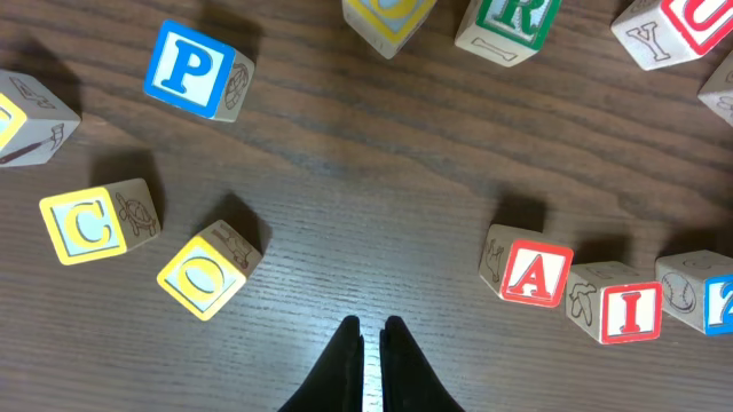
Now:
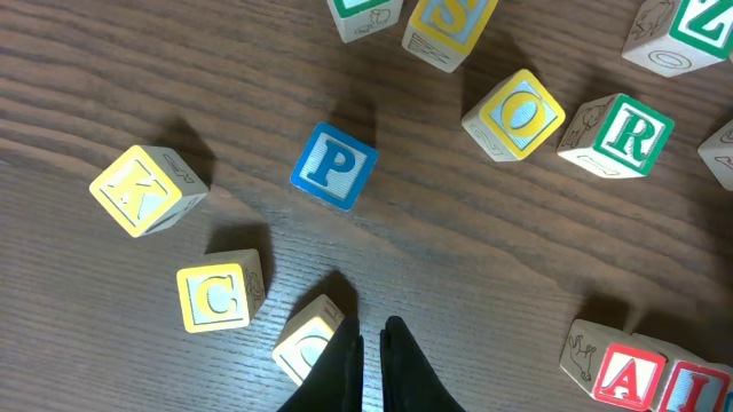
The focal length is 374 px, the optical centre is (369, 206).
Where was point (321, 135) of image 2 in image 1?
[169, 36]
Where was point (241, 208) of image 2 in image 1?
[119, 136]
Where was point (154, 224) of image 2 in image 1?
[6, 154]
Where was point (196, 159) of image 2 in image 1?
[61, 85]
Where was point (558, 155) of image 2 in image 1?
[456, 46]
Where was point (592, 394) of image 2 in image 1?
[500, 294]
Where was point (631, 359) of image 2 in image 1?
[538, 255]
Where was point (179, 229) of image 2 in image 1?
[57, 165]
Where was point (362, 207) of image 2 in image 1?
[249, 123]
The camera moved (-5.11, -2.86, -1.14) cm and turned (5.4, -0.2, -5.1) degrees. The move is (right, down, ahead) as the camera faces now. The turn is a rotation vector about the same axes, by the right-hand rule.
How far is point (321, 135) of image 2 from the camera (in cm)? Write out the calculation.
Same point in image 1: (169, 36)
Lens distortion: small
Corrected for the turn = (169, 36) rotated by (-5.4, 0.2, 5.1) degrees = (192, 61)
Shift in x = 192 - 321 = -129 px
Pixels from centre = 192 - 369 = -177 px
Depth = (focal length * move right - pixels from centre * move ahead) / shift = (374 * (-5.11) - (-177) * (-1.14)) / (-129) = (-1911.14 - 201.78) / (-129) = -2112.92 / (-129) = 16.4 cm
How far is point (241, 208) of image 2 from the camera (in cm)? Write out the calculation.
Same point in image 1: (119, 136)
Lens distortion: small
Corrected for the turn = (119, 136) rotated by (-5.4, 0.2, 5.1) degrees = (130, 151)
Shift in x = 130 - 241 = -111 px
Pixels from centre = 130 - 369 = -239 px
Depth = (focal length * move right - pixels from centre * move ahead) / shift = (374 * (-5.11) - (-239) * (-1.14)) / (-111) = (-1911.14 - 272.46) / (-111) = -2183.6 / (-111) = 19.7 cm
